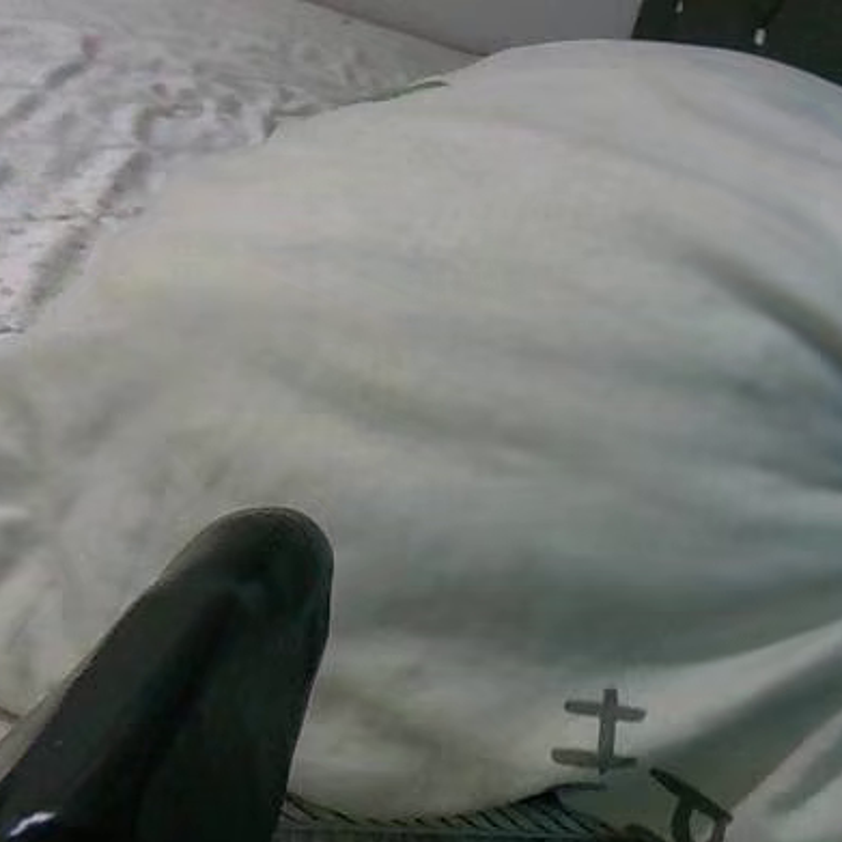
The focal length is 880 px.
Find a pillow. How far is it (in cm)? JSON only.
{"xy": [567, 412], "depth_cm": 18.5}
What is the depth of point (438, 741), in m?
0.200
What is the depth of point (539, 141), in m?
0.210
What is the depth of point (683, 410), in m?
0.184
